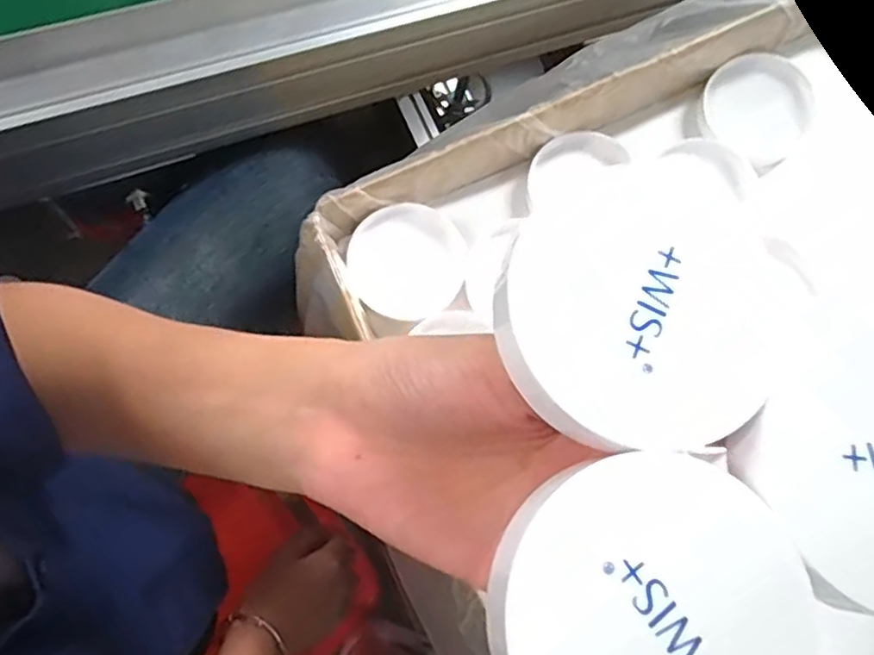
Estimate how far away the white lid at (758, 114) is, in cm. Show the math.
Edge pixels: (713, 73), (803, 139)
True span ≈ 8.0 cm
Apparent span = √((803 − 713)² + (139 − 73)²) = 112 px
Focal length ≈ 660 px
Depth = focal length × true span / apparent span = 660 × 8.0 / 112 = 47.1 cm
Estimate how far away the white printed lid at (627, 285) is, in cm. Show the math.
Edge pixels: (494, 295), (797, 295)
True span ≈ 8.0 cm
Apparent span = 797 − 494 = 303 px
Depth = focal length × true span / apparent span = 660 × 8.0 / 303 = 17.4 cm
